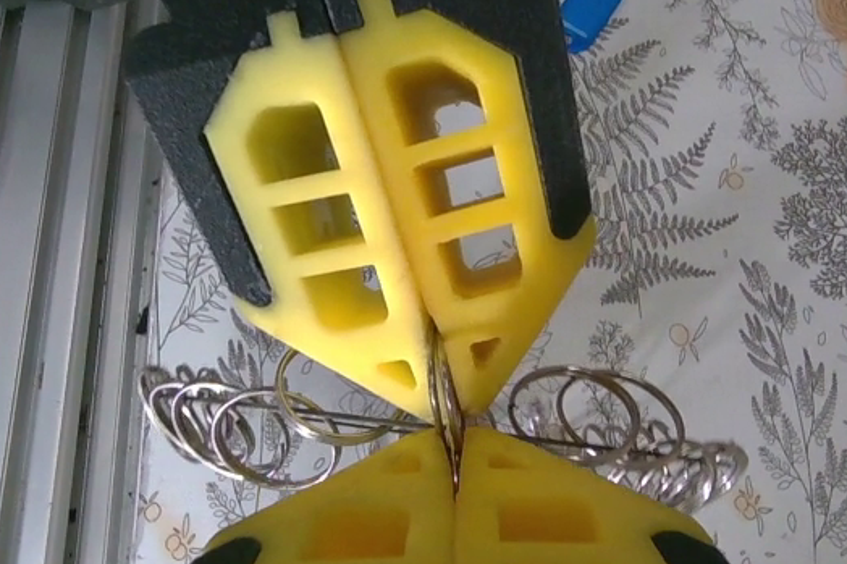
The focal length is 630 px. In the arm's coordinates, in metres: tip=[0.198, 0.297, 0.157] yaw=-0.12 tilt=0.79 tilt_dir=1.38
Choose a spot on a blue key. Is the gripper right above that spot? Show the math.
Blue key: at (590, 5)
Where the gripper would land: (422, 457)
Offset right in the image ≈ 0.078 m
Offset up in the image ≈ 0.195 m
Image right, in the arm's axes = (cos(yaw), sin(yaw)) = (cos(-0.12), sin(-0.12)) = (0.993, -0.120)
Image up, in the arm's axes = (-sin(yaw), cos(yaw)) = (0.120, 0.993)
Move = offset right * image right + offset up * image up = 0.078 * (0.993, -0.120) + 0.195 * (0.120, 0.993) = (0.101, 0.184) m
New position = tip + move = (0.198, 0.297) + (0.101, 0.184) = (0.299, 0.481) m
Distance to move = sqrt(0.101^2 + 0.184^2) = 0.210 m
Lined up (within 0.02 m)? 0.210 >= 0.02, so no
